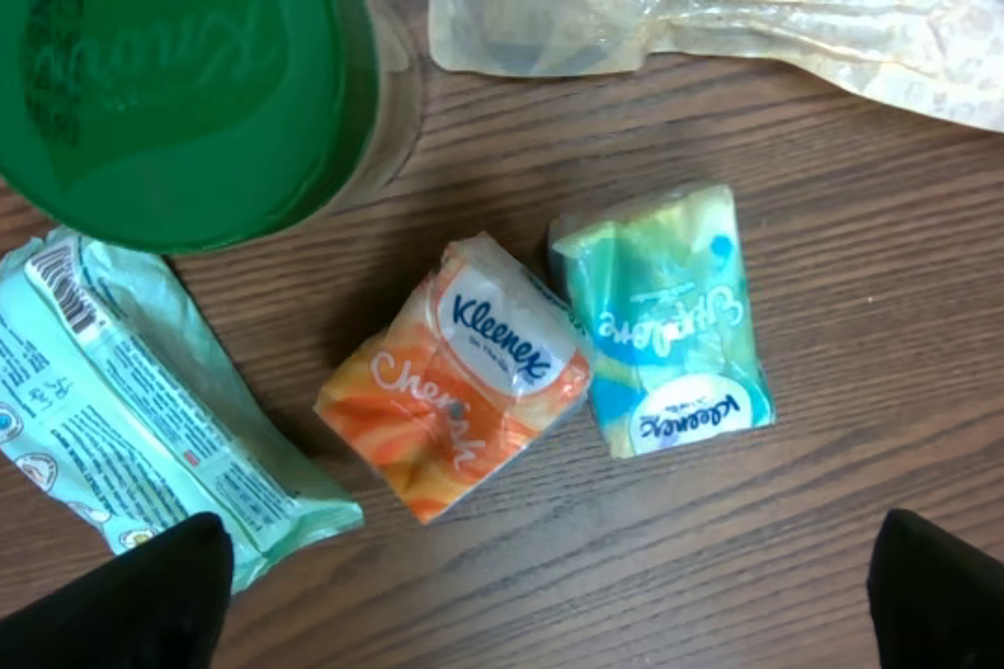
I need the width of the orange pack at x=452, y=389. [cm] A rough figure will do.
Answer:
About 5 cm.
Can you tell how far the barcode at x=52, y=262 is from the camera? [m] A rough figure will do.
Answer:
It's roughly 0.16 m from the lens.
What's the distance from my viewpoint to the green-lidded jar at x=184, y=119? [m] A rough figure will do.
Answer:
Close to 0.10 m.
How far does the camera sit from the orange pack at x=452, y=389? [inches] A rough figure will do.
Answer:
Around 6 in.
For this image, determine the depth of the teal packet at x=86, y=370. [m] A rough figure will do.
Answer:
I'd estimate 0.17 m.
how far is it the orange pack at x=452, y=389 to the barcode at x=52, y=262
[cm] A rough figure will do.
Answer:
About 12 cm, straight-line.
